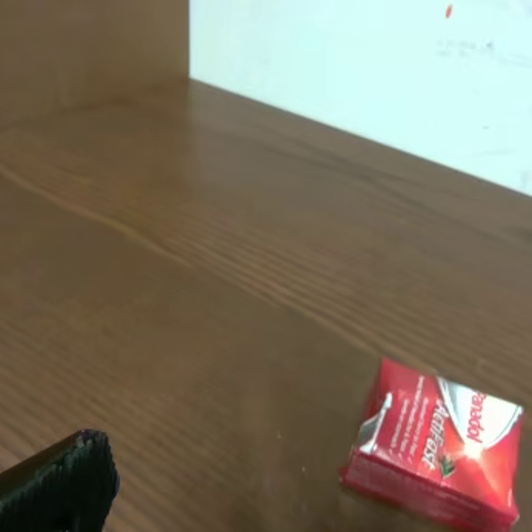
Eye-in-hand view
(1) What advance is still needed to bring the fingertips level with the red box located at (435, 451)?
Solution: 115mm
(2) Where's the red box located at (435, 451) relative to the claw, left or right?
Solution: right
